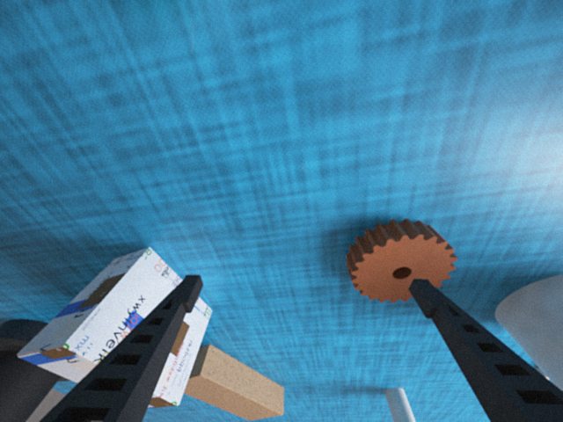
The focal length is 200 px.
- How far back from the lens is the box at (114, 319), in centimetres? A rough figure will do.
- Roughly 10 cm from the viewpoint.
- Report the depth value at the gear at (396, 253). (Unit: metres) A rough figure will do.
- Approximately 0.11 m.
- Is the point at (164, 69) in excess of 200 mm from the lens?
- no
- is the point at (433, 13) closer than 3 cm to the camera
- no
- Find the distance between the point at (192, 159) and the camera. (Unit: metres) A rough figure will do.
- 0.10 m from the camera.
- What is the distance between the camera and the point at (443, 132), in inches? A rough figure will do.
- Somewhere near 4 in.
